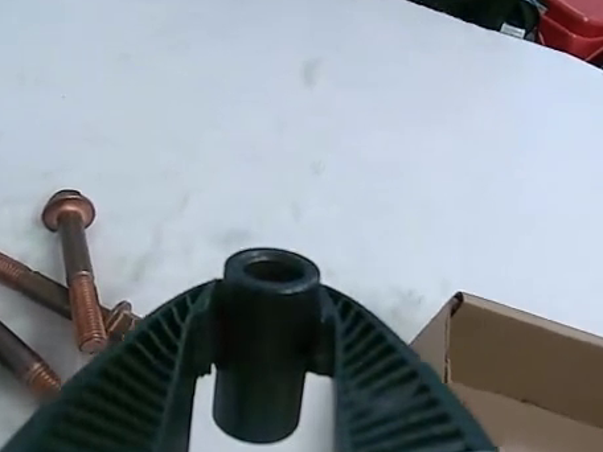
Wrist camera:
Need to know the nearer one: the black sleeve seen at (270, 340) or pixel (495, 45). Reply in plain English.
Looks like the black sleeve seen at (270, 340).
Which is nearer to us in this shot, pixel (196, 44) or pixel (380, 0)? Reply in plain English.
pixel (196, 44)
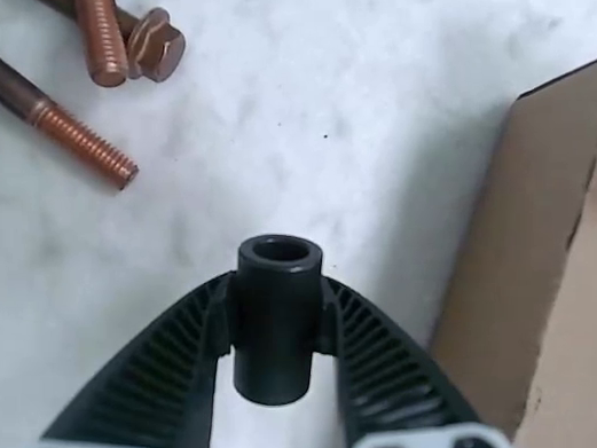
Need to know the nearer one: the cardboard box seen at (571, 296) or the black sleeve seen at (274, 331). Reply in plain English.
Looks like the black sleeve.
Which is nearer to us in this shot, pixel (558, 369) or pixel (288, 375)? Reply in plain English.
pixel (288, 375)
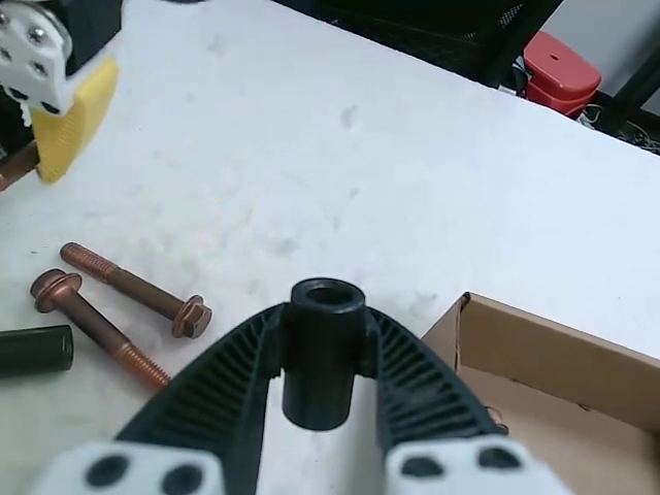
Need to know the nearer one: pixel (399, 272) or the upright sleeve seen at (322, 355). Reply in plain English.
Looks like the upright sleeve seen at (322, 355).
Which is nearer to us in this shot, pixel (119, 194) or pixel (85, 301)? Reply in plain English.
pixel (85, 301)
